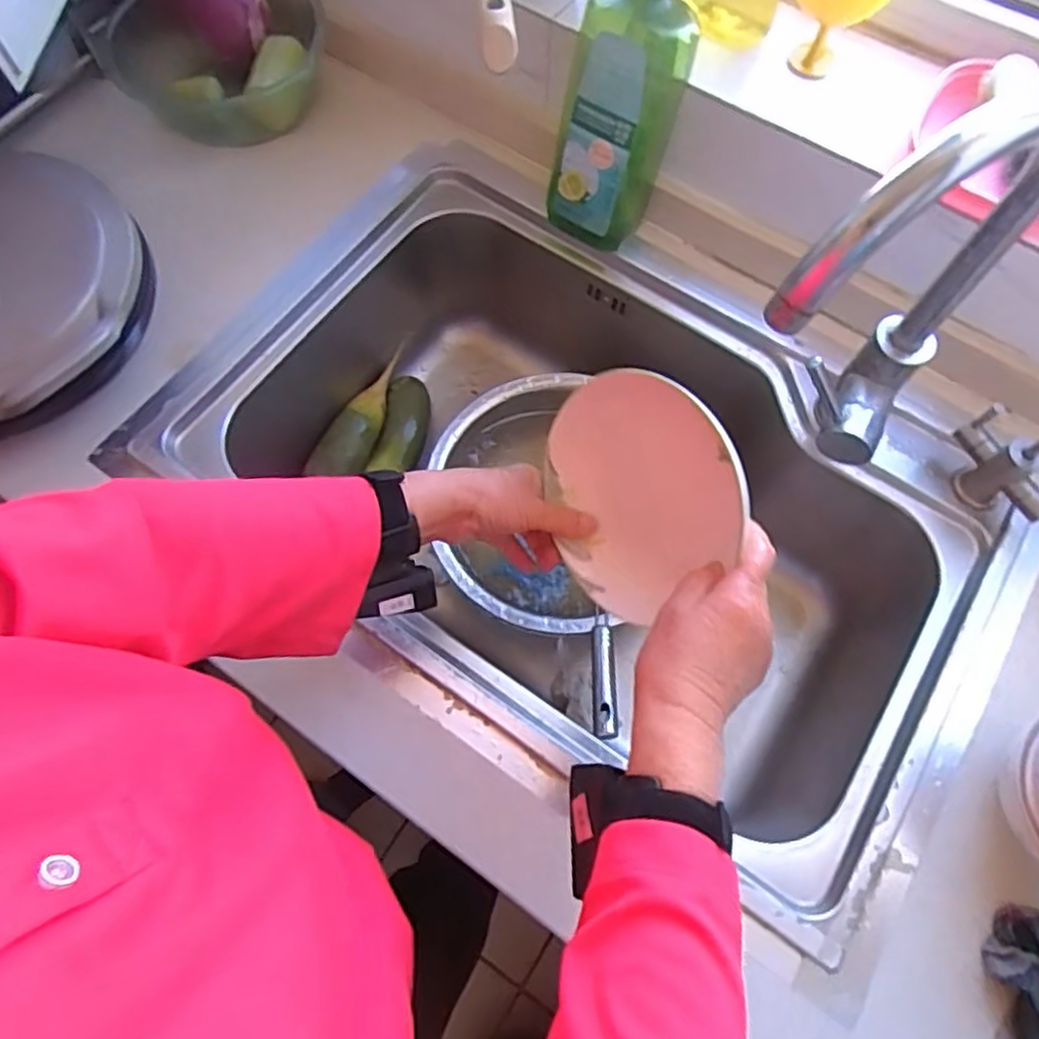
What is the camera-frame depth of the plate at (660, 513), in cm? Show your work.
Edge pixels: (647, 370), (647, 627)
True size across the line of sight ≈ 17.7 cm
Size in pixels = 627 - 370 = 257 px
Focal length ≈ 710 px
Distance = focal length * true size / size in pixels = 710 * 17.7 / 257 = 48.9 cm
